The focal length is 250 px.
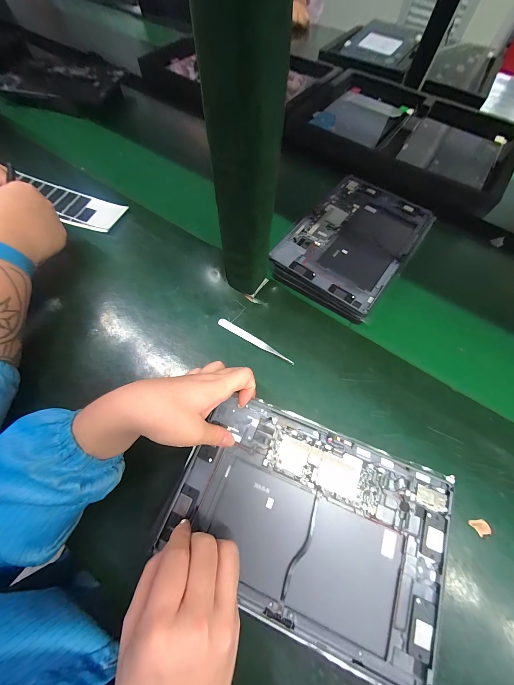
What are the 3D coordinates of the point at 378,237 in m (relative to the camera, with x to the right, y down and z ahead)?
(0.188, -0.162, 0.385)

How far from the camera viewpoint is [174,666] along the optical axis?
0.14m

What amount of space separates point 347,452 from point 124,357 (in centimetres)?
28.8

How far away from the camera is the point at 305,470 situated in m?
0.25

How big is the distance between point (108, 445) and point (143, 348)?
144 millimetres

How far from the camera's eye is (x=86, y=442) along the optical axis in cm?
20.0

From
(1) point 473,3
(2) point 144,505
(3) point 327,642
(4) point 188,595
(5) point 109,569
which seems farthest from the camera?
(1) point 473,3

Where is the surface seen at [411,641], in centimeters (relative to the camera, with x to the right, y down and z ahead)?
(12.9, 25.0, 20.8)

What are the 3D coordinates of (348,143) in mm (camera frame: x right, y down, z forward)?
(194, -421, 527)

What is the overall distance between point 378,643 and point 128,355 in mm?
375

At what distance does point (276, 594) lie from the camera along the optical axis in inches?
8.69

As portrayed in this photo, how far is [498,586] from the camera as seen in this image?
23.5 centimetres

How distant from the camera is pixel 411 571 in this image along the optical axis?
0.741 ft

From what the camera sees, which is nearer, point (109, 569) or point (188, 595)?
point (188, 595)

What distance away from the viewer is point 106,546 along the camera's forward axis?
9.89 inches

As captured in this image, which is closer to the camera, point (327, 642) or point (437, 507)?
point (327, 642)

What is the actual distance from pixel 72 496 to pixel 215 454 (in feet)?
0.40

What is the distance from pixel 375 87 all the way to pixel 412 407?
827 millimetres

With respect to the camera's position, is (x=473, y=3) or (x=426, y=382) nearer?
(x=426, y=382)

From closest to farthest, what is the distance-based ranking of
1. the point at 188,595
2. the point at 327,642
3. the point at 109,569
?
the point at 188,595
the point at 327,642
the point at 109,569

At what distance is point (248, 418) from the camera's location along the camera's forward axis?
0.890ft

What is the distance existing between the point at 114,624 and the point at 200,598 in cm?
12.5

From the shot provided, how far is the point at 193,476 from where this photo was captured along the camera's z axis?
0.25 m
